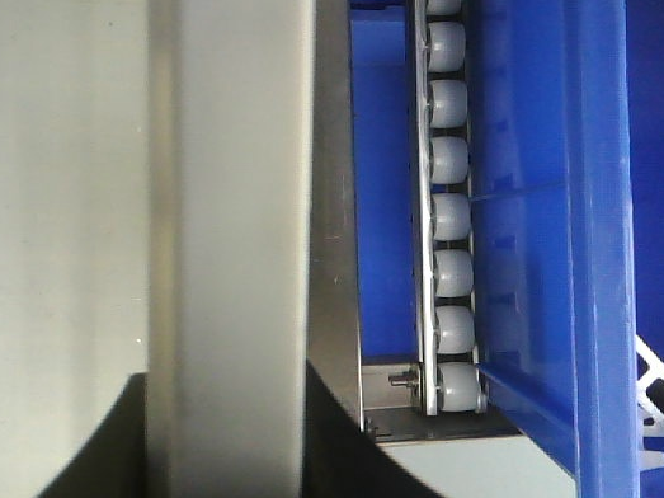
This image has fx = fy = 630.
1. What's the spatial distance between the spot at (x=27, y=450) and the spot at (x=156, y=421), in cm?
I get 25.0 cm.
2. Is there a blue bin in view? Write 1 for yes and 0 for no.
1
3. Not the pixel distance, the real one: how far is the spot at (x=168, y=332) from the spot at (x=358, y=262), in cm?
That's roughly 26.4 cm.
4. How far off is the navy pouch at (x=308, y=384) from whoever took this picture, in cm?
I don't see any navy pouch in this image.
